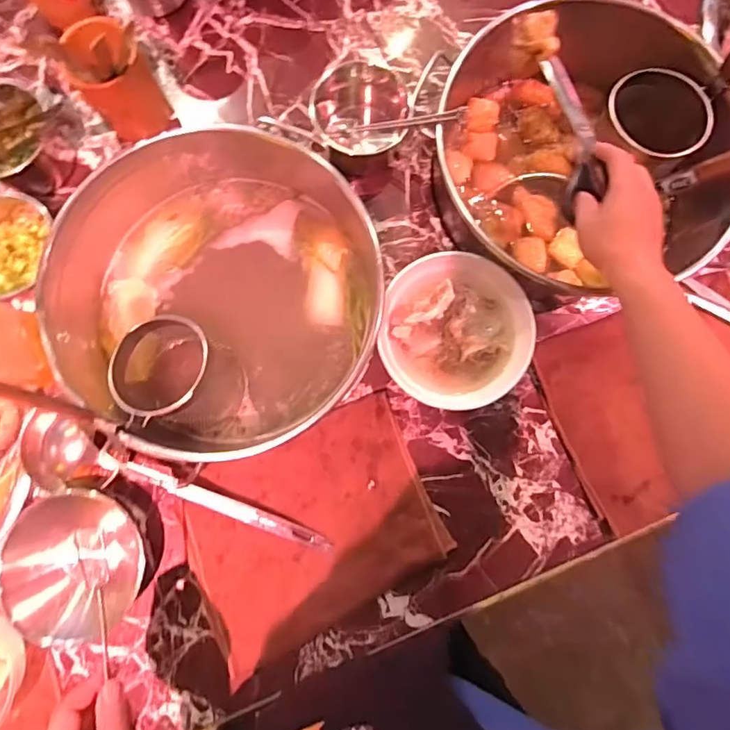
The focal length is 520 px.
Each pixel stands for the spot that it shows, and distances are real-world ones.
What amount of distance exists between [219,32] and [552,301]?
57.1 cm

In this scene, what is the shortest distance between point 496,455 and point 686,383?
24.3 cm

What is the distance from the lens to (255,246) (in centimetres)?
66.2

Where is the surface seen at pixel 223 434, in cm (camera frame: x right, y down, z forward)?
(-17.3, 8.2, 64.5)

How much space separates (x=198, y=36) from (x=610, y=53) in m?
0.549

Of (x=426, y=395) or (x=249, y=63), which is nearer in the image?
(x=426, y=395)

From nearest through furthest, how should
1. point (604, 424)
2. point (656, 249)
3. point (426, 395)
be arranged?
point (656, 249)
point (426, 395)
point (604, 424)

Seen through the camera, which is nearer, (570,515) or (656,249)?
(656,249)

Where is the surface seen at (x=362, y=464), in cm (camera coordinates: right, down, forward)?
(-0.2, 11.4, 62.6)

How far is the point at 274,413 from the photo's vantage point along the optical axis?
25.33 inches

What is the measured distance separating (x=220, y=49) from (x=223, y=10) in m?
0.061

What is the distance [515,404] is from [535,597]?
3.343 feet

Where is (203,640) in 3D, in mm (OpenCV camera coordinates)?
(-181, 305, 610)

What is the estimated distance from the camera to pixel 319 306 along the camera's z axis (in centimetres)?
65.9

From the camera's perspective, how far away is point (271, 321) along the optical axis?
65.6 cm

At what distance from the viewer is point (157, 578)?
0.614m

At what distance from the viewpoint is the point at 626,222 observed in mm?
467

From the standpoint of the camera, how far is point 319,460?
0.623m

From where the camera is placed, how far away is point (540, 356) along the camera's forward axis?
637mm

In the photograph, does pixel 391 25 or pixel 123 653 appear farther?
pixel 391 25

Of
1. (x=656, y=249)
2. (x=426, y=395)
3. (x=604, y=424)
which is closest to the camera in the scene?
(x=656, y=249)

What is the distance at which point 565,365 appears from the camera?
0.642 m

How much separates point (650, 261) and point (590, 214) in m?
0.079
